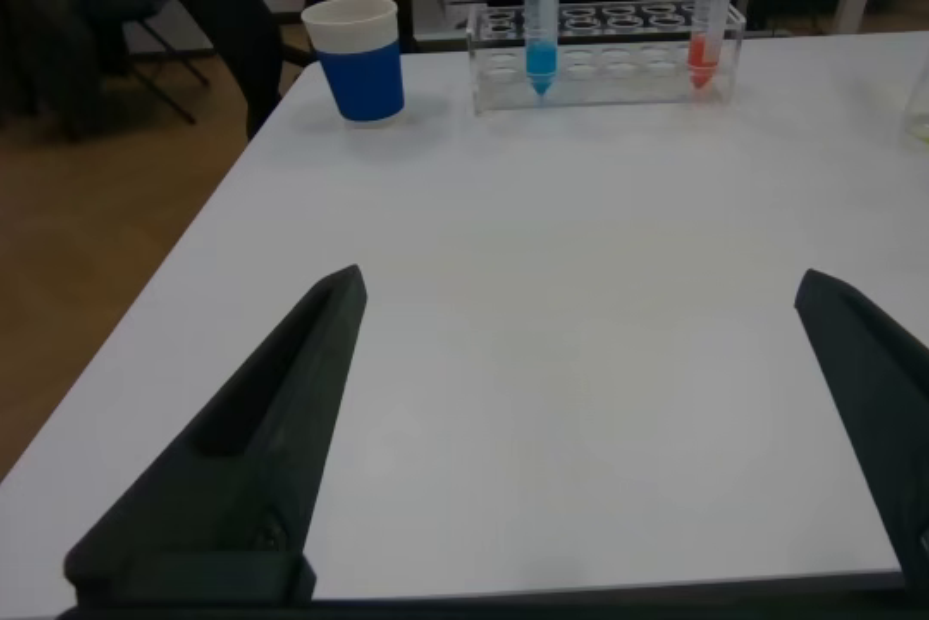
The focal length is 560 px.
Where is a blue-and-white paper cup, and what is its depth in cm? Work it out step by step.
Location: (365, 97)
Opposite edges: (321, 63), (399, 57)
Size in the image = √((399 − 321)² + (63 − 57)²) = 78 px
True size ≈ 6.5 cm
Depth = focal length × true size ÷ size in the image = 560 × 6.5 ÷ 78 = 46.7 cm
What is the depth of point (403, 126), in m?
0.500
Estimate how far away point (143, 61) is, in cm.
272.6
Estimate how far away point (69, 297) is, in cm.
145.9
